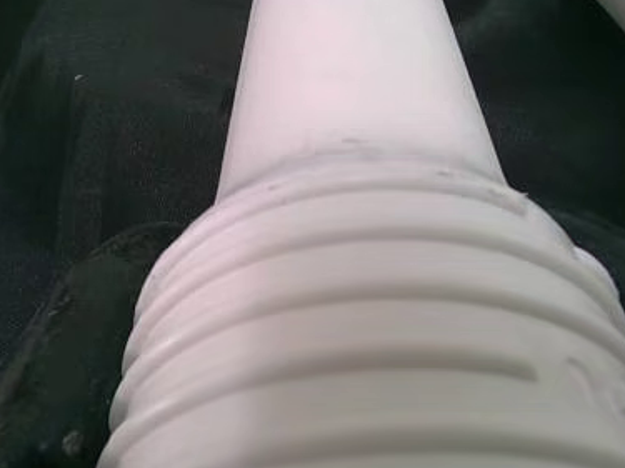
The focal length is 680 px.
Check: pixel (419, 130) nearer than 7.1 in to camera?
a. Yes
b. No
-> a
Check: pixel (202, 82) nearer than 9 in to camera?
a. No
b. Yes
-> b
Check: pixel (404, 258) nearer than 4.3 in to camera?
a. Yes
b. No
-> a
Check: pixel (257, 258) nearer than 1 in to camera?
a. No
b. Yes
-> a
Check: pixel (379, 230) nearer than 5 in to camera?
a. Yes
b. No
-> a
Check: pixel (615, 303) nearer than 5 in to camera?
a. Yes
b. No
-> a
